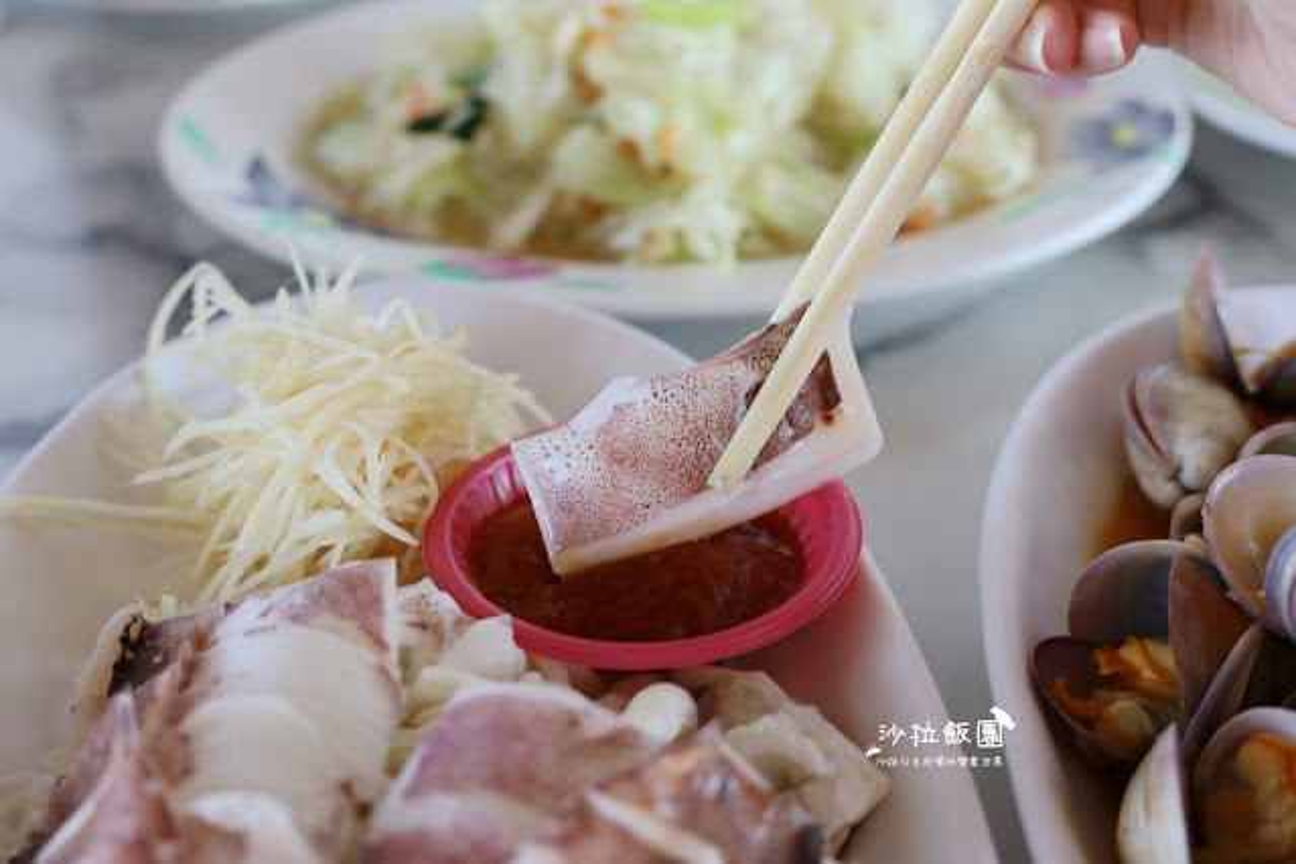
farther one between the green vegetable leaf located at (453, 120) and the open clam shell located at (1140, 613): the green vegetable leaf
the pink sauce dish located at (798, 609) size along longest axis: 0.073 meters
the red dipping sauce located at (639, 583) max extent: 0.057 meters
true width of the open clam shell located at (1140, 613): 0.036 meters
